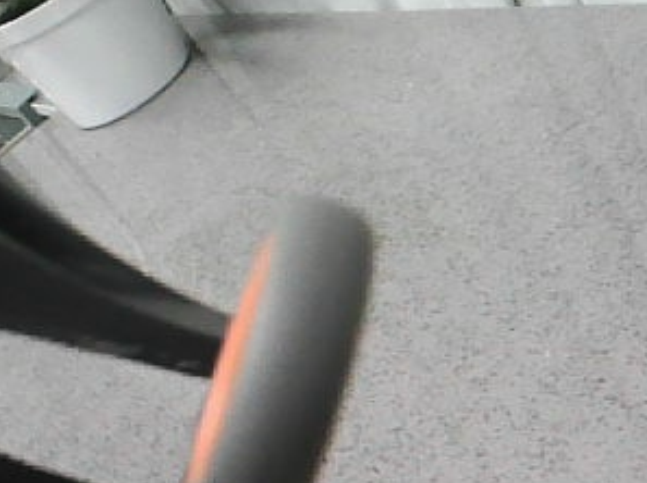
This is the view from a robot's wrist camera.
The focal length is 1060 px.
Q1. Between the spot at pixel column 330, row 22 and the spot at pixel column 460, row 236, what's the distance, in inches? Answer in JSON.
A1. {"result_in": 18.6}

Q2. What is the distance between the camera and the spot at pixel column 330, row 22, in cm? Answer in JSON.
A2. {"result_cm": 103.7}

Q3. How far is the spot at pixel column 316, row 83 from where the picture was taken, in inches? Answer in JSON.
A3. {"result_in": 36.6}

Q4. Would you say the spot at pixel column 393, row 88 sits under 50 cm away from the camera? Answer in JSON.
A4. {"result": false}

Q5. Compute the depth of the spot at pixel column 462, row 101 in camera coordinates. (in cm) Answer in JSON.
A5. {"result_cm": 75.7}

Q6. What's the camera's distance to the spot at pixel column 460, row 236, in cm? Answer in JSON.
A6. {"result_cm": 61.8}

